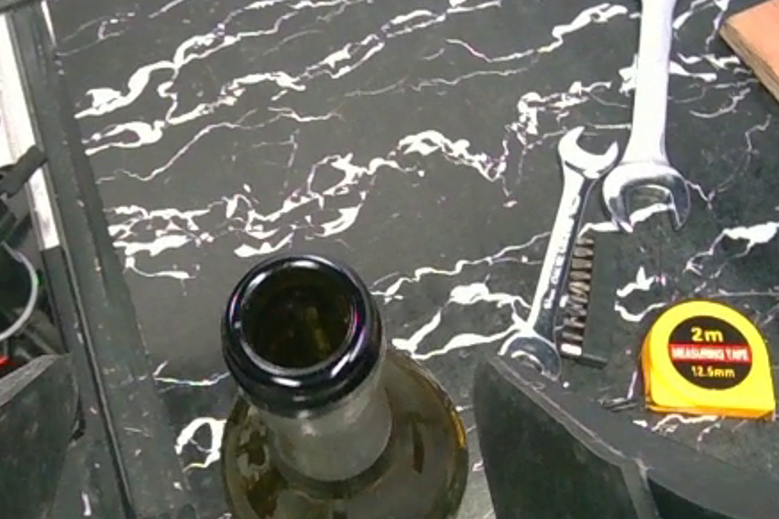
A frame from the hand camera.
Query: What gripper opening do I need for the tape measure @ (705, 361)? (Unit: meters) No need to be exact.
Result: ~0.06 meters
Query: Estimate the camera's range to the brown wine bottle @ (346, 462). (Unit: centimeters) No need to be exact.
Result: ~18 centimeters
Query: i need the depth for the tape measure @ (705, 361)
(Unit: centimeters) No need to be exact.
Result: ~38 centimeters
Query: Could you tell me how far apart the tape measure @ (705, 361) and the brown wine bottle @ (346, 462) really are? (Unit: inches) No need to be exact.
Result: ~11 inches
